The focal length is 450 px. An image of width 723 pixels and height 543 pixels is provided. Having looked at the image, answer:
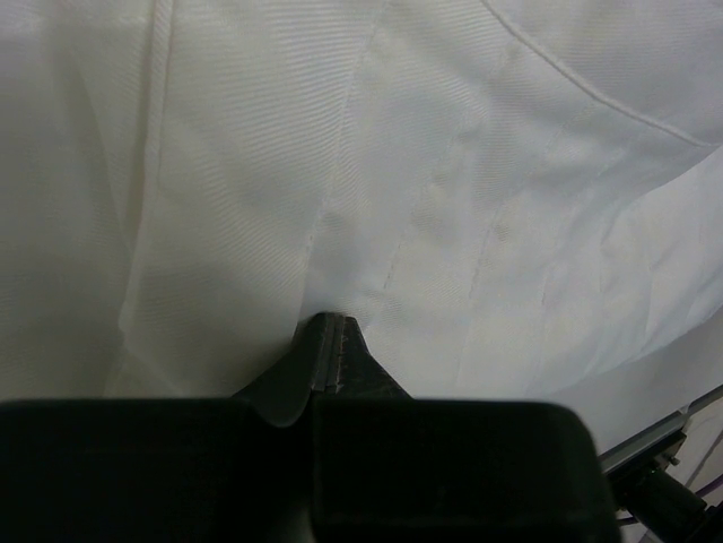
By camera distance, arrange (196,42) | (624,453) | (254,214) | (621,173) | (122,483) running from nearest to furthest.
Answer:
(122,483) < (196,42) < (254,214) < (621,173) < (624,453)

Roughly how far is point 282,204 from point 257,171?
0.038 ft

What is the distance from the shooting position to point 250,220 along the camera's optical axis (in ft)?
0.37

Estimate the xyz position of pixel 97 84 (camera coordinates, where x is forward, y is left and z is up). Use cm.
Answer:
(8.8, 5.1, 3.8)

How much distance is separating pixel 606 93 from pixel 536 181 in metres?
0.04

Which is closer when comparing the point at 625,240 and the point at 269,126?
the point at 269,126

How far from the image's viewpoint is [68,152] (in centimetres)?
9.1

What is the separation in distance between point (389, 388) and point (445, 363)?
0.358ft

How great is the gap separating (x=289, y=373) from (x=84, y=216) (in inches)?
2.28

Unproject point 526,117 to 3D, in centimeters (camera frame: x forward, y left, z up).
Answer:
(14.4, -5.7, 5.2)

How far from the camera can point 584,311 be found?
21.1 cm

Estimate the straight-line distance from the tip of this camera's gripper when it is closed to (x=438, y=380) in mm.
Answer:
66

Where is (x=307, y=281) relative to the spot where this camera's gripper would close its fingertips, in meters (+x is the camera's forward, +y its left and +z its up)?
(-0.018, 0.008, 0.015)

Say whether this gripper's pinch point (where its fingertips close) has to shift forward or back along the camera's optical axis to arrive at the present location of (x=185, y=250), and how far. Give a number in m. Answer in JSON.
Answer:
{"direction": "back", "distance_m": 0.041}

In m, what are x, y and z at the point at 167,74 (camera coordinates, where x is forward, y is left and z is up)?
(0.090, 0.038, 0.041)

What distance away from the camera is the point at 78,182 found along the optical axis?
95mm

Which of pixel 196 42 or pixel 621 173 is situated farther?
pixel 621 173

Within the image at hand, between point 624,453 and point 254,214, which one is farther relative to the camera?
point 624,453

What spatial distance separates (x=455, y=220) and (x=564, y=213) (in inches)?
2.30

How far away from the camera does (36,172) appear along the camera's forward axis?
0.09 metres

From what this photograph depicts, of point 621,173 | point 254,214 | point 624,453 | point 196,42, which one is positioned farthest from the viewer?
point 624,453

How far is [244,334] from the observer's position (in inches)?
5.06

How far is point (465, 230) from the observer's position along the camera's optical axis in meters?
0.16

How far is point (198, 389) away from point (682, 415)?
23.35 inches

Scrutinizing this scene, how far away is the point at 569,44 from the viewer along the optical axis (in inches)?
5.18

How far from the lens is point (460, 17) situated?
11.5 cm

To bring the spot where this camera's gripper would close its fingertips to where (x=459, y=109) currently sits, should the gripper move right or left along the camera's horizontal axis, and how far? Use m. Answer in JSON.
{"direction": "right", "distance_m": 0.037}
